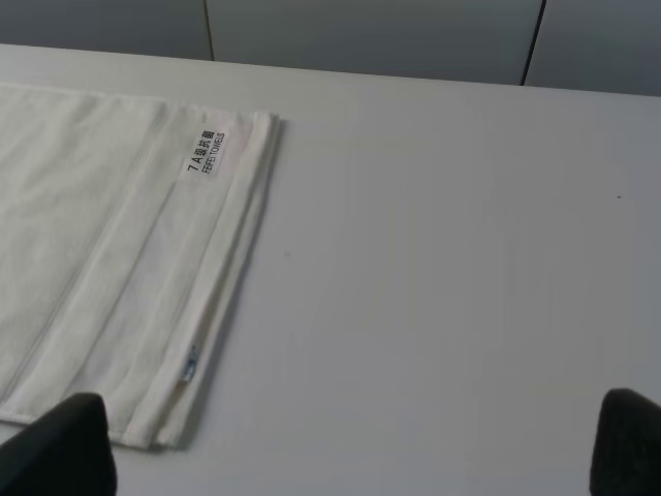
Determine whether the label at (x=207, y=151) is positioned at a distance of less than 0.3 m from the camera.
no
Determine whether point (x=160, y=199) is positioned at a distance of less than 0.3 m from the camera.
no
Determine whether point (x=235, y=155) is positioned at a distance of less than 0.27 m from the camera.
no
